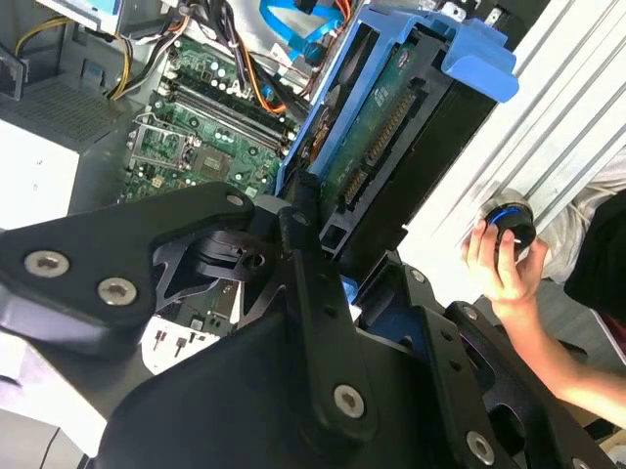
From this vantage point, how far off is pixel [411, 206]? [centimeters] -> Looks like 12.2 cm.
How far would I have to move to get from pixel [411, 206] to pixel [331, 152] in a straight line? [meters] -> Roughly 0.041 m.
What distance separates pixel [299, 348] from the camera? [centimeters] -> It's roughly 7.1 cm from the lens.
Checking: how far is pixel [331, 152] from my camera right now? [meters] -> Pixel [331, 152] sits about 0.146 m away.
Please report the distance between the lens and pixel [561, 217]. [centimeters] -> It's 76.4 cm away.
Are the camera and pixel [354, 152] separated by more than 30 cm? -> No
